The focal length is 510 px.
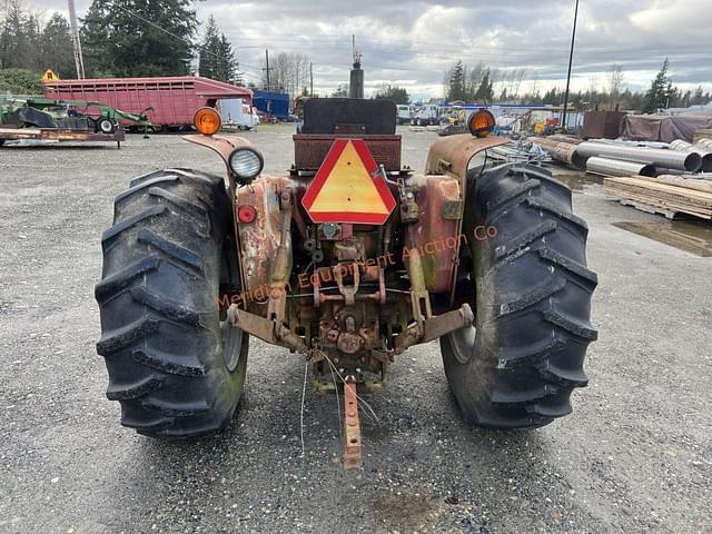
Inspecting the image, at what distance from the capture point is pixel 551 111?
1563 inches

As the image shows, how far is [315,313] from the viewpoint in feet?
9.51

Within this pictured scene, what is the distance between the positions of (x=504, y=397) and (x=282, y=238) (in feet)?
4.57

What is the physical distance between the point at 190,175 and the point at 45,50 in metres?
57.6

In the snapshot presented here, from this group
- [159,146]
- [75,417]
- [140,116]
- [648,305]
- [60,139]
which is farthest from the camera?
[140,116]

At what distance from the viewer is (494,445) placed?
9.82 feet

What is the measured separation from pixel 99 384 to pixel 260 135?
29873 millimetres

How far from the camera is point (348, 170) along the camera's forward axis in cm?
257

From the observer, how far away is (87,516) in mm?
2436

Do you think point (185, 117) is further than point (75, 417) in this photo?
Yes

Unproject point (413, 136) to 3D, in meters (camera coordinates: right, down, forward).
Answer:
(3.85, -8.79, 34.00)

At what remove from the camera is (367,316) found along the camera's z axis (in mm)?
2803

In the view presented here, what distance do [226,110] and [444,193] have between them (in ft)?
110

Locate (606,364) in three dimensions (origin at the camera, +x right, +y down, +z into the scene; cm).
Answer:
(206, 80, 416)

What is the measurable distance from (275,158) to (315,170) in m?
16.0

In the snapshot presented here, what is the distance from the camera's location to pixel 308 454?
9.53 ft

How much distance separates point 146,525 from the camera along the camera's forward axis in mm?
2389

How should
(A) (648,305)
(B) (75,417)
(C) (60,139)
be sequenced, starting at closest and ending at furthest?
(B) (75,417)
(A) (648,305)
(C) (60,139)

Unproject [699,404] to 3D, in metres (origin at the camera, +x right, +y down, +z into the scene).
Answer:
(2.44, 0.98, 3.60)

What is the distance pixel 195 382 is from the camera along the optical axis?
7.58ft

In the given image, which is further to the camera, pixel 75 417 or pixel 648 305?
pixel 648 305

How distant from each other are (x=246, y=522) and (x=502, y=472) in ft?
4.54

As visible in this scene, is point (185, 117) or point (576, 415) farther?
point (185, 117)
